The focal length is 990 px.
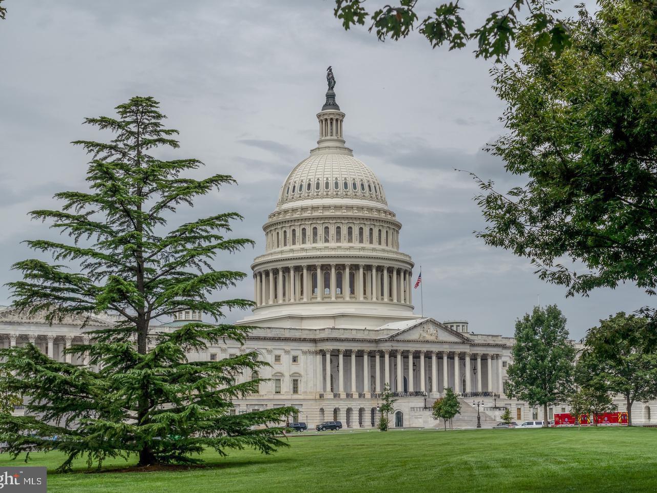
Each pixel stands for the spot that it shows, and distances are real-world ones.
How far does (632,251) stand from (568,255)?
2.94 m

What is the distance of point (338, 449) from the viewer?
55779 millimetres

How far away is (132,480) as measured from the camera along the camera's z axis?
35212mm

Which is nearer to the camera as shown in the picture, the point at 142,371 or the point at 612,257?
the point at 612,257

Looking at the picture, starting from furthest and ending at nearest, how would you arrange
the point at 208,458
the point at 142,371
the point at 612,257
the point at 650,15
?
the point at 208,458 > the point at 142,371 > the point at 612,257 > the point at 650,15

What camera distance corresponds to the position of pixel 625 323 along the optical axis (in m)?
31.6

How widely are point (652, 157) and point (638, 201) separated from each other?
4.50 feet

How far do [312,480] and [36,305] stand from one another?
50.7ft

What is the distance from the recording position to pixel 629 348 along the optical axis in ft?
113

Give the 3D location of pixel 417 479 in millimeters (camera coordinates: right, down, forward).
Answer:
(2942, 7708, 32540)

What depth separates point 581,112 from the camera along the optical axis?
2939 cm

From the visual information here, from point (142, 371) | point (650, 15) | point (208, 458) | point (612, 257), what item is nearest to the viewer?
point (650, 15)

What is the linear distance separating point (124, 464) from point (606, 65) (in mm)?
27301

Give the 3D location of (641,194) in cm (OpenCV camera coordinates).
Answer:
(917, -151, 2877)

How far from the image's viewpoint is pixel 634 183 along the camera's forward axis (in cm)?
2814

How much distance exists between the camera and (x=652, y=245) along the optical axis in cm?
3081

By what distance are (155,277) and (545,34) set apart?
2881 centimetres

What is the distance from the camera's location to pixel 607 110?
27.6 m

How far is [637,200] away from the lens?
96.4 ft

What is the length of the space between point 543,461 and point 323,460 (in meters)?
10.8

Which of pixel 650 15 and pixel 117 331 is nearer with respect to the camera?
pixel 650 15

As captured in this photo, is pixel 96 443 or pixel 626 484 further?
pixel 96 443

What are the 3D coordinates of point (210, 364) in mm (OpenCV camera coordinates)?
(-4839, 4839, 40352)
